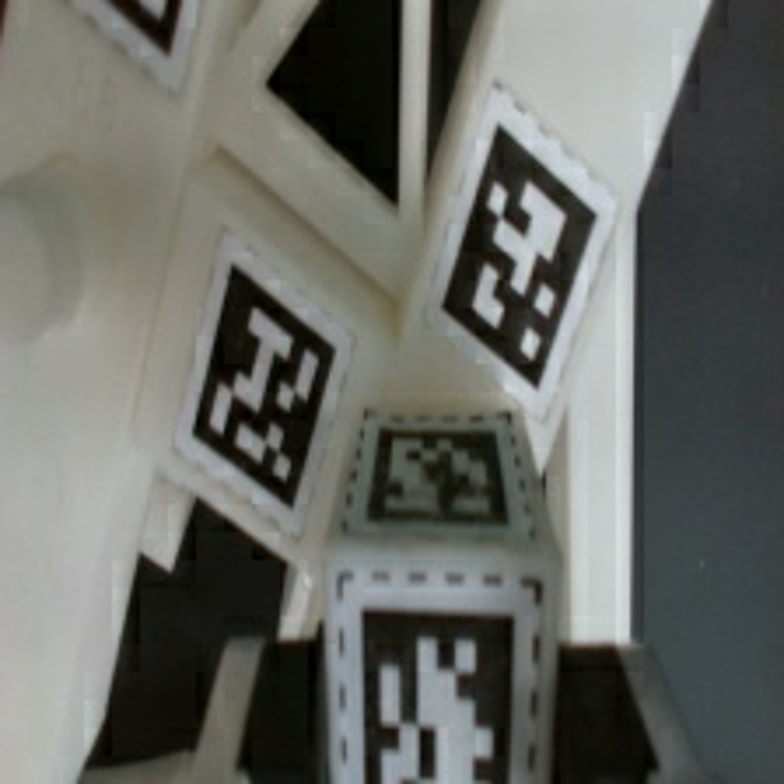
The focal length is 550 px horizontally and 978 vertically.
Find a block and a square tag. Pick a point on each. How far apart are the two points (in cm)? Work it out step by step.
Block: pixel (446, 568), depth ~ 6.8 cm
Square tag: pixel (530, 232), depth ~ 10.0 cm
Gap in the image plane ~ 3.3 cm
Depth gap = 10.0 - 6.8 = 3.2 cm
Total distance = sqrt(gap in the image plane**2 + depth gap**2) = sqrt(3.3**2 + 3.2**2) = 4.6 cm
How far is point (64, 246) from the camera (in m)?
0.087
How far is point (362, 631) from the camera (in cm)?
6.9
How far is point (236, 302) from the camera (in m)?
0.101
